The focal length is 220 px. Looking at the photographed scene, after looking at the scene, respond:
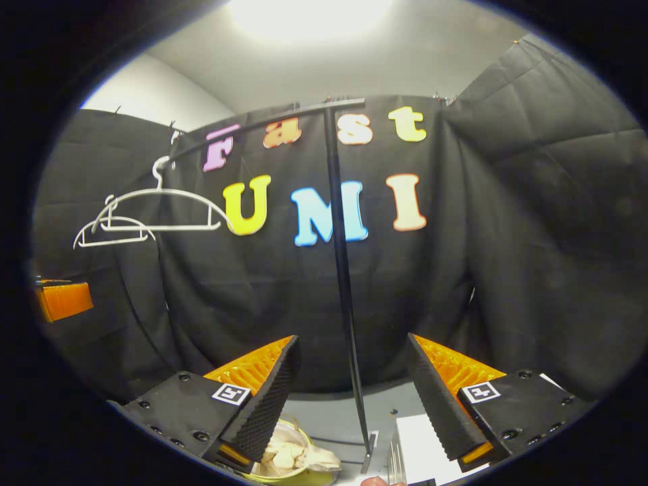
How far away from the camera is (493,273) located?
60.6cm

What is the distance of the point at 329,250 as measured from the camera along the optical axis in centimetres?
94.3

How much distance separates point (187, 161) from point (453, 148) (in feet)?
5.104

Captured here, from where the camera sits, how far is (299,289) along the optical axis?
0.958 meters

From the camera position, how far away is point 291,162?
0.991m

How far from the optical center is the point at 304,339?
96.2 centimetres

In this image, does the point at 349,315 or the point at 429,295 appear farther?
the point at 429,295

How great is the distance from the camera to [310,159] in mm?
977

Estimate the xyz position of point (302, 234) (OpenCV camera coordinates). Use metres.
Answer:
(-0.099, -0.043, 0.962)

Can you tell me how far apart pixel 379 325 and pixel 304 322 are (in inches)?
14.35

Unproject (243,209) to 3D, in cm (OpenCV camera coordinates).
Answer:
(-40.7, -18.8, 101.8)

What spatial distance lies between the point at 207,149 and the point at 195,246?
0.672 m

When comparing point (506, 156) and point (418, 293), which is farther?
point (418, 293)

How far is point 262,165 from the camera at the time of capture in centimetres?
101.6

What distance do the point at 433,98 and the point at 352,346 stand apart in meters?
1.426

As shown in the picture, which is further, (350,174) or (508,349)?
(350,174)

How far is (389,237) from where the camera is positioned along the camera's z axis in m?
0.914

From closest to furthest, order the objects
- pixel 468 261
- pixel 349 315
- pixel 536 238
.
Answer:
1. pixel 349 315
2. pixel 536 238
3. pixel 468 261

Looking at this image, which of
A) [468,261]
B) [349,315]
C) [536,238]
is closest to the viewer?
[349,315]

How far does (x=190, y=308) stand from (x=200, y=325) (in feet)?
0.423

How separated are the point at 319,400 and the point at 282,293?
2.895 ft

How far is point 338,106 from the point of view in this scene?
26.5cm

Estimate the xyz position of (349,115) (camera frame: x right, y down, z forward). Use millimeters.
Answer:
(112, -778, 960)
